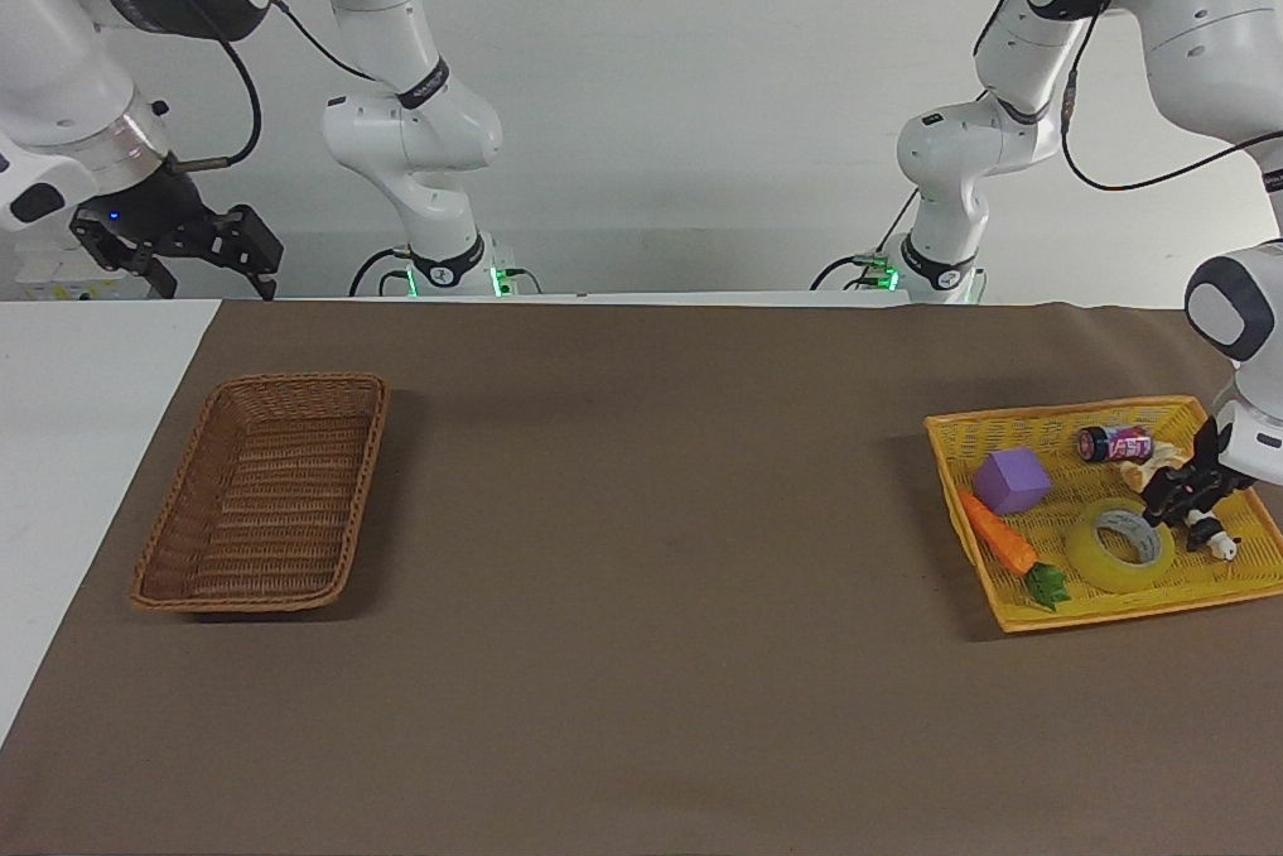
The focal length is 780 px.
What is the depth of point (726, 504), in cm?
102.9
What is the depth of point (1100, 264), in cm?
201.6
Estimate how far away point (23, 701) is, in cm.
85.8
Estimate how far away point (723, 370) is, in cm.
117.1
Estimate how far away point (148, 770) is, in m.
0.822
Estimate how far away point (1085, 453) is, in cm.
105.4
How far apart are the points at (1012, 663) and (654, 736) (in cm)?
42.5
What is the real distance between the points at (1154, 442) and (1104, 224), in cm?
109.7
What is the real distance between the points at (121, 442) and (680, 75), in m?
1.182
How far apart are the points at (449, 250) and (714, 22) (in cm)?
70.5
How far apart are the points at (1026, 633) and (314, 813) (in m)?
0.809
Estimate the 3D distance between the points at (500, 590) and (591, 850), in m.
0.316
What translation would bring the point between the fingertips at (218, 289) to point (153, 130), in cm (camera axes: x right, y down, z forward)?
5.2, -8.0, -16.5
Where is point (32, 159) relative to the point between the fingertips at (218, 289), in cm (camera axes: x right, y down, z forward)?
0.0, -4.3, -20.7
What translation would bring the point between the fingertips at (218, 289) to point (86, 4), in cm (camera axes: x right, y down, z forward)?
4.5, -14.0, -21.8
